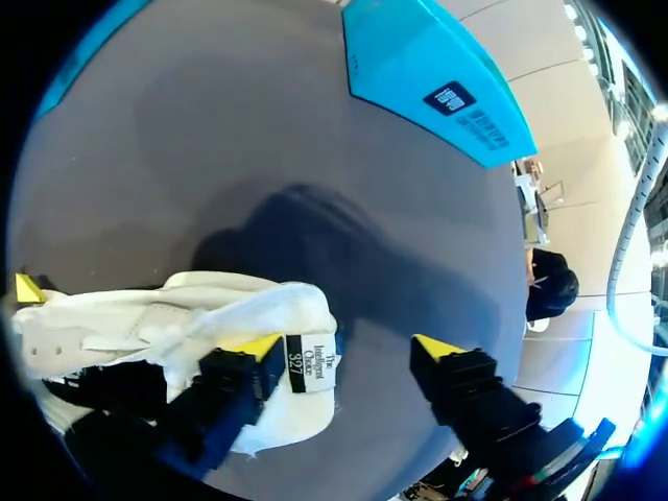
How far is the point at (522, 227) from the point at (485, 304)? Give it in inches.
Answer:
About 16.3 inches.
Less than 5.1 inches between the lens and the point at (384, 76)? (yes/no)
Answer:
no
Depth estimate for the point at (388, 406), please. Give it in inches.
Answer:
It's 8.3 inches away.
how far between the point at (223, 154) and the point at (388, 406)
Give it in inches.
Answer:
Around 11.9 inches, point to point.
